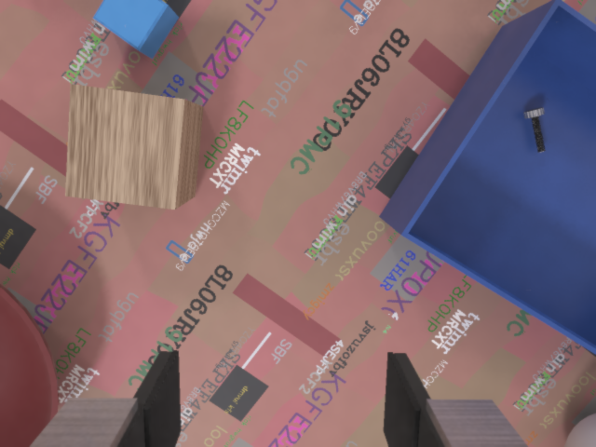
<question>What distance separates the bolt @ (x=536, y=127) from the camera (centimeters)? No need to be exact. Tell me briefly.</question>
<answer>Depth: 25 cm.</answer>
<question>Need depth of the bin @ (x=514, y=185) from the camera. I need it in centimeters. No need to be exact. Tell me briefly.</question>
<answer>26 cm.</answer>
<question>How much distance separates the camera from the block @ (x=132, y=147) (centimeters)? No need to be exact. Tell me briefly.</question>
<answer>Depth: 21 cm.</answer>
